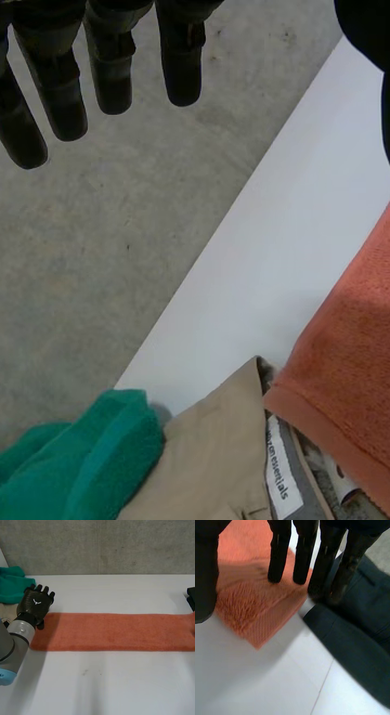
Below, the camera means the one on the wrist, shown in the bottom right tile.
Query: What's the depth of the point at x=374, y=544 in this frame?
Options: 544 millimeters | 1077 millimeters
Result: 544 millimeters
Query: Is the point at x=338, y=675 farther from the camera than the point at x=389, y=530?
Options: Yes | No
Result: No
Query: What's the depth to the point at x=374, y=553?
Options: 554 millimeters | 1275 millimeters | 840 millimeters | 365 millimeters
Result: 554 millimeters
Query: Please tell me the depth of the point at x=322, y=684 as seen from the camera.
Options: 293 millimeters | 86 millimeters | 159 millimeters
Result: 159 millimeters
Query: Between the point at x=389, y=530 and the point at x=322, y=684, how far is it?
Options: 556 millimeters | 327 millimeters
Result: 556 millimeters
Query: Calculate the distance from the point at x=374, y=544 to the point at x=374, y=553.
Options: 42 millimeters | 27 millimeters
Result: 27 millimeters
Query: What's the depth of the point at x=365, y=692 in this frame?
Options: 440 millimeters | 287 millimeters | 187 millimeters | 122 millimeters
Result: 187 millimeters
